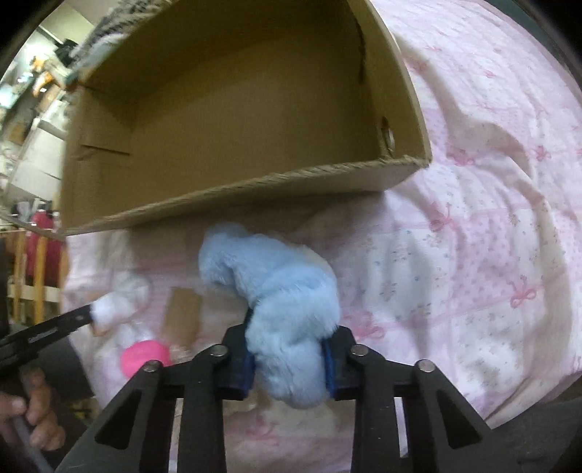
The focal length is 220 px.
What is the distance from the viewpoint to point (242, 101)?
0.168 meters

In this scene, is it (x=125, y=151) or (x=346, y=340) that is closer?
(x=346, y=340)

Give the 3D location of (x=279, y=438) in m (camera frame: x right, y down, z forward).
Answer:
(-0.006, 0.116, 0.104)

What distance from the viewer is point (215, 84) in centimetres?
17.2

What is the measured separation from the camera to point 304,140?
0.158 meters

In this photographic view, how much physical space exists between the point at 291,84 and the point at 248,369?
20.6cm

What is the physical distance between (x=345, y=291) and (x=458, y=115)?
19.9cm

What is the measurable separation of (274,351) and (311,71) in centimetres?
20.9

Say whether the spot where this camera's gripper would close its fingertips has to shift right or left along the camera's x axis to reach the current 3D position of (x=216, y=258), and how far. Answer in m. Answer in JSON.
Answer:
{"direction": "left", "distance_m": 0.038}

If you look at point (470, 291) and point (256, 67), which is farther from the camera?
point (256, 67)

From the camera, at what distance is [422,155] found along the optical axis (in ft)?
0.200

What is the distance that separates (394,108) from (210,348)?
0.128 meters

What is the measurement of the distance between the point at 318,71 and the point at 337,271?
169 millimetres

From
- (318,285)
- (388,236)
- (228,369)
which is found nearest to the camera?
(228,369)

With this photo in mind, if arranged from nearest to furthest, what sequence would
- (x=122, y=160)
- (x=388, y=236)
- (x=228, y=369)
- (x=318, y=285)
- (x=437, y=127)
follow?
(x=228, y=369) < (x=318, y=285) < (x=388, y=236) < (x=437, y=127) < (x=122, y=160)

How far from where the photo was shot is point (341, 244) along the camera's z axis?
141 millimetres

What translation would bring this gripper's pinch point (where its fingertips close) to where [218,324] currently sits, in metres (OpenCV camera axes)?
(-0.054, 0.017, 0.026)

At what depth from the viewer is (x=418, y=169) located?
65 mm

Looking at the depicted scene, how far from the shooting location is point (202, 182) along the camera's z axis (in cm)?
18.5

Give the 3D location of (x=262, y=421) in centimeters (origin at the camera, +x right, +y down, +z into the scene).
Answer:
(-1.8, 10.9, 11.3)

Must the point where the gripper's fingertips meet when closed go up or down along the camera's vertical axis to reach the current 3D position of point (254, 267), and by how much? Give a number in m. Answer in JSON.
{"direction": "up", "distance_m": 0.030}

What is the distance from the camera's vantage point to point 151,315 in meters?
0.177

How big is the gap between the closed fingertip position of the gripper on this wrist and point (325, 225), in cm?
6.2

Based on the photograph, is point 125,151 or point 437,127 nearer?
point 437,127

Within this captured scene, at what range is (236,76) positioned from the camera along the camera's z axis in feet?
0.544

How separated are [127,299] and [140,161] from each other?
162 millimetres

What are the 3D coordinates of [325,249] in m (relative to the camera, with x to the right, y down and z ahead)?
(0.023, -0.002, 0.144)
